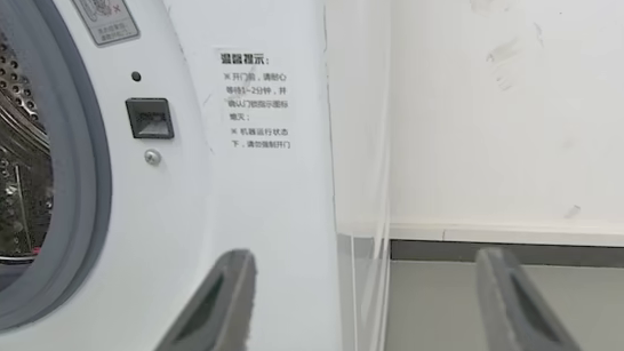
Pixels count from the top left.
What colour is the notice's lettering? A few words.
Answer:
Black or dark grey
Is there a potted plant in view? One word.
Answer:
No
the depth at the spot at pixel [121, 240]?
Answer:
14.0 in
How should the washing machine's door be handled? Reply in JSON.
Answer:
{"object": "washing machine door", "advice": "wait 1-2 minutes for the lock light to go out, and do not force it open while running"}
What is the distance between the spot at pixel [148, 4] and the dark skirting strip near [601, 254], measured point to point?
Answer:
34.8 in
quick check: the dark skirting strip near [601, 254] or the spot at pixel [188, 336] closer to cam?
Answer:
the spot at pixel [188, 336]
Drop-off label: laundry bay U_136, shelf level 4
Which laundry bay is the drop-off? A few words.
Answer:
Laundry bay U_136
